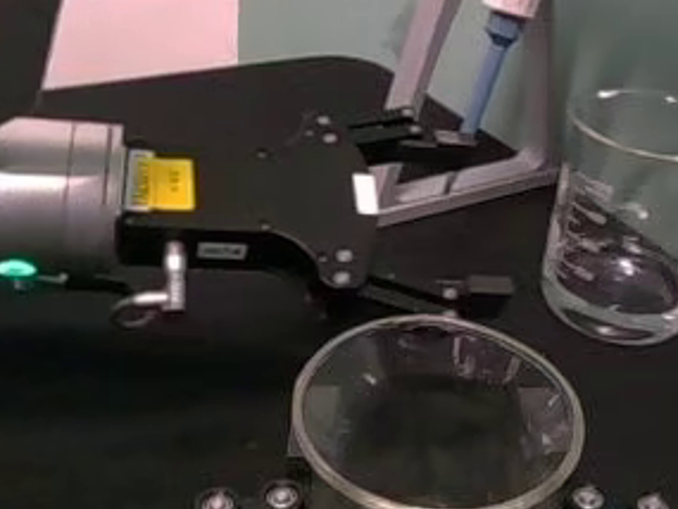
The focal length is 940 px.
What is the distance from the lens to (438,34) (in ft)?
1.777

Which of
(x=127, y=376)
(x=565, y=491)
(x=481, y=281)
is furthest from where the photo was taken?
(x=127, y=376)

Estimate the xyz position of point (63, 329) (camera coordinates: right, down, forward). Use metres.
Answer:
(-0.139, 0.036, 0.488)

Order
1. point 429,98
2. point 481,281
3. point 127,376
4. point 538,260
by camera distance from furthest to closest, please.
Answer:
1. point 429,98
2. point 538,260
3. point 127,376
4. point 481,281

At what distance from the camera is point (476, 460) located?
0.562 ft

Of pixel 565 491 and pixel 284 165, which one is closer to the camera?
pixel 565 491

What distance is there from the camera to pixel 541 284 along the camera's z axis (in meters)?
0.554

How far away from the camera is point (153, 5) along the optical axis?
1040 mm

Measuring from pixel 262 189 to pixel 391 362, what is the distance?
0.653ft

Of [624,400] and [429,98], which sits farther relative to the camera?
[429,98]

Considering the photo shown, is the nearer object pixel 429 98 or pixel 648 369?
pixel 648 369

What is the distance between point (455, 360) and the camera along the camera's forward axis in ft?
0.555

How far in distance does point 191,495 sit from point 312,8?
0.636m

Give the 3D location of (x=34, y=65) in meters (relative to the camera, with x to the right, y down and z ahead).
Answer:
(-0.091, -0.057, 0.278)

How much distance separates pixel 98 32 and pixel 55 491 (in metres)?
0.733

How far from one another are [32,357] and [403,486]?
333mm

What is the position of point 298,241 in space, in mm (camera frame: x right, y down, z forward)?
(-14, -5, 348)

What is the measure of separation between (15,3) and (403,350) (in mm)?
159

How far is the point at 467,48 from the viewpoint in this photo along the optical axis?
0.724m

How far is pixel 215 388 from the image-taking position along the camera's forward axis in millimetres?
458

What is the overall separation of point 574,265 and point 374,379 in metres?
0.355

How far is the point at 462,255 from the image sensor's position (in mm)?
576

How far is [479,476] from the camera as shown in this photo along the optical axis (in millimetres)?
171
